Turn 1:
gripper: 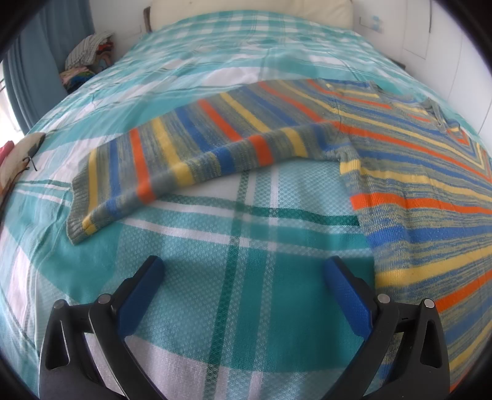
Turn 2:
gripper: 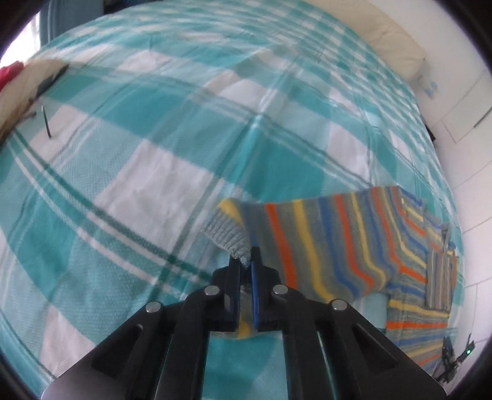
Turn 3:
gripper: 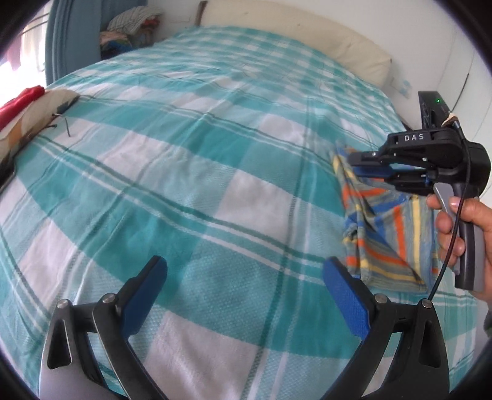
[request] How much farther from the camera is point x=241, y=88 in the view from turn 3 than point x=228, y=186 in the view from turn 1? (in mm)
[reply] 280 millimeters.
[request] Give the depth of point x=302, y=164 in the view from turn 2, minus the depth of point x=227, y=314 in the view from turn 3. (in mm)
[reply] 61 millimeters.
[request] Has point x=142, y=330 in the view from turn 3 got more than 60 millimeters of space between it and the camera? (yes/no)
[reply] Yes.
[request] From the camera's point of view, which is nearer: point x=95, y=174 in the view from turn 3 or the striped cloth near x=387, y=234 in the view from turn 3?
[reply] Point x=95, y=174 in the view from turn 3.
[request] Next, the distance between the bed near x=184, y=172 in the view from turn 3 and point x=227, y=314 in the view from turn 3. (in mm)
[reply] ~151 millimeters.
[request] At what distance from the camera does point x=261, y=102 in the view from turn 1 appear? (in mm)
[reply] ~178 millimeters.
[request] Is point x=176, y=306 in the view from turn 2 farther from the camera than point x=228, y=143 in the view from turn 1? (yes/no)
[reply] No.
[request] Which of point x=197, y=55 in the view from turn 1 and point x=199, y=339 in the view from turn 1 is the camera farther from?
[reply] Point x=197, y=55 in the view from turn 1.
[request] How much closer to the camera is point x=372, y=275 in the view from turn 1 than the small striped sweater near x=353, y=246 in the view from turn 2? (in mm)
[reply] 89 millimeters.
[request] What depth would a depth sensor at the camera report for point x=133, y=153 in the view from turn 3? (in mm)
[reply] ~205 millimeters.
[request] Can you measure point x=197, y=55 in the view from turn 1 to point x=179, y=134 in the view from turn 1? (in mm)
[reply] ~400 millimeters.
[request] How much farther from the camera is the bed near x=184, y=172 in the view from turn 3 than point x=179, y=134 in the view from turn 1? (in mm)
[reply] 47 millimeters.
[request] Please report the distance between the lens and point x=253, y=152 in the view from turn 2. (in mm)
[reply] ~174 millimeters.
